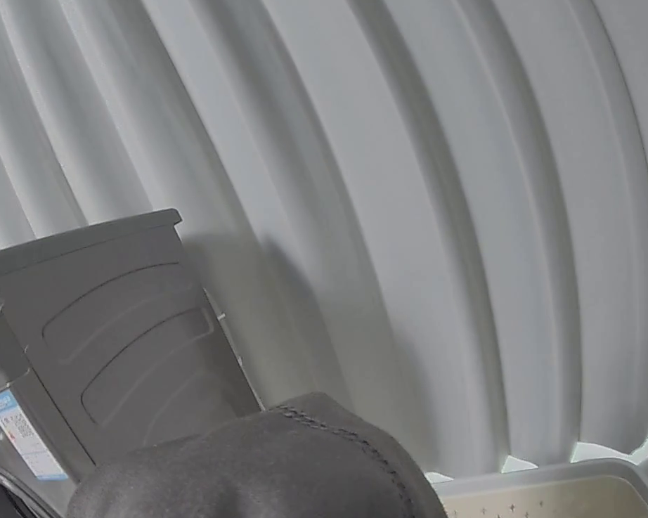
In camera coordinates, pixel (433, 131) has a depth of 27 in.
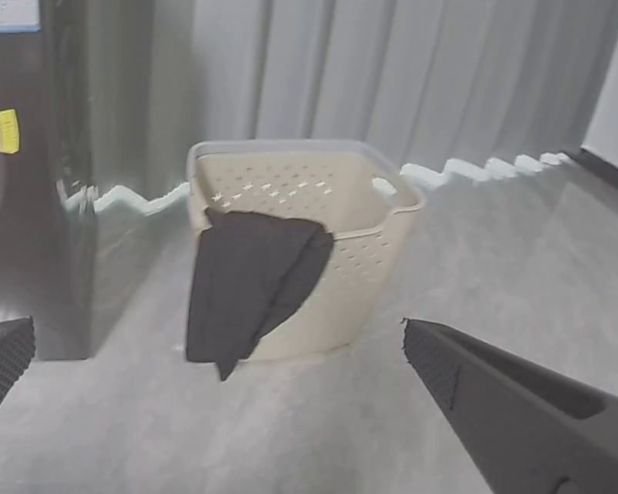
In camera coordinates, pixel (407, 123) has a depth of 51 in.
